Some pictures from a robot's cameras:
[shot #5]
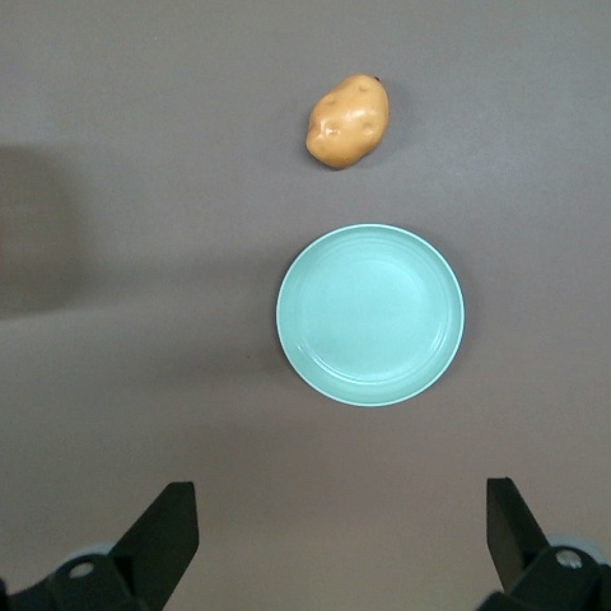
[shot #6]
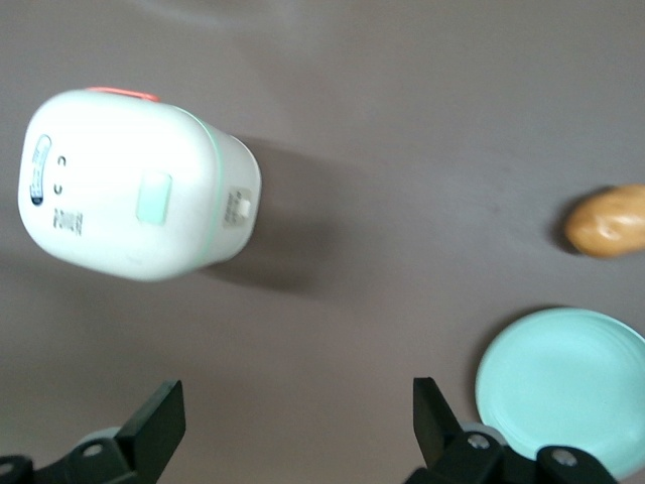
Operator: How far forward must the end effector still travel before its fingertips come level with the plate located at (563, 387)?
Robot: 274 mm
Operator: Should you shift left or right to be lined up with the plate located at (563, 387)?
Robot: right
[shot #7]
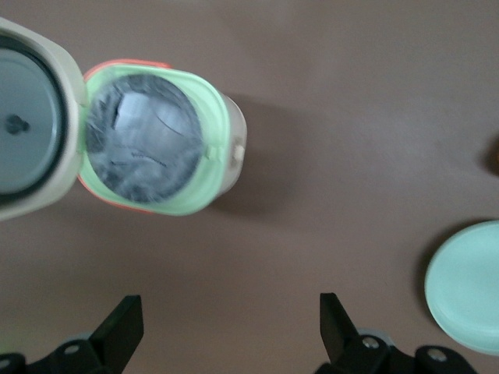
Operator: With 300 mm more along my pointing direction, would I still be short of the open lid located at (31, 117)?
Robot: nope
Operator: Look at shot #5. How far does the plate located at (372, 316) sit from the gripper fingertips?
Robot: 378 mm
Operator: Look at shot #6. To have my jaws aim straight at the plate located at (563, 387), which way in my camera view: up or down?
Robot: down
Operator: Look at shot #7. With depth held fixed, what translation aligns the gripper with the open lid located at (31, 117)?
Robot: left by 189 mm; up by 101 mm
